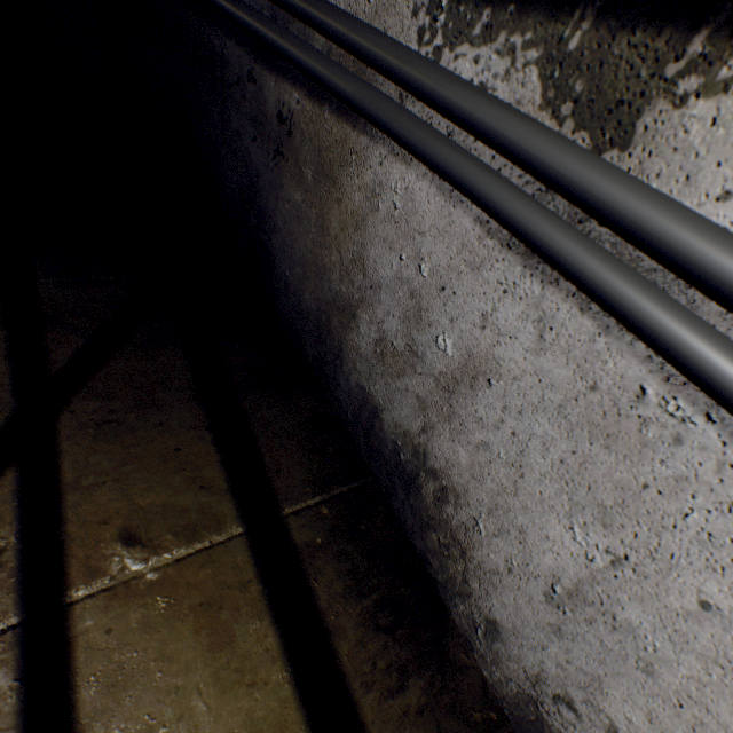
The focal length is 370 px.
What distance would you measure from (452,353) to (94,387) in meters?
1.23

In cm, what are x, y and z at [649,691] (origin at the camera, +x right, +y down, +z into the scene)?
(54, 62, 70)

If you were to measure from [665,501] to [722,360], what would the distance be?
295 millimetres

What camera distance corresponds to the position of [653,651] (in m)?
0.68

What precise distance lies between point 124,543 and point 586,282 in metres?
1.27

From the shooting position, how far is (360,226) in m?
1.16

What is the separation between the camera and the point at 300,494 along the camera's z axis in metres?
1.27

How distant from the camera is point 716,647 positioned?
1.98 feet

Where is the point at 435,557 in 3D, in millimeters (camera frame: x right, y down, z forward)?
(224, 616, 1185)

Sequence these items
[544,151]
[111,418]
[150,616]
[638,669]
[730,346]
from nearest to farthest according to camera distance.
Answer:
[730,346]
[544,151]
[638,669]
[150,616]
[111,418]

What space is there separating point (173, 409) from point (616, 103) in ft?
4.73

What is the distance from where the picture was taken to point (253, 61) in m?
1.42

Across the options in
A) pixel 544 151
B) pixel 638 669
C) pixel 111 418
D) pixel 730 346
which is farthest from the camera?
pixel 111 418

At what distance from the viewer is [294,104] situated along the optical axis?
130cm

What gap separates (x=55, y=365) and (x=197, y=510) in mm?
744

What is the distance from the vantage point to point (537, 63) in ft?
2.15

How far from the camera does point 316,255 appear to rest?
55.4 inches

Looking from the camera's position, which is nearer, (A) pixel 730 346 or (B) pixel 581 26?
(A) pixel 730 346

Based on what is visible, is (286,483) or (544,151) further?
(286,483)

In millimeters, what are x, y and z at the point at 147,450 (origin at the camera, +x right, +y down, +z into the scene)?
(-718, 275, 1199)

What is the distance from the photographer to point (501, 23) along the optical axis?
27.2 inches

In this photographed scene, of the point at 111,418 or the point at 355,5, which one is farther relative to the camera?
the point at 111,418

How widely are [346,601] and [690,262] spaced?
1146 mm
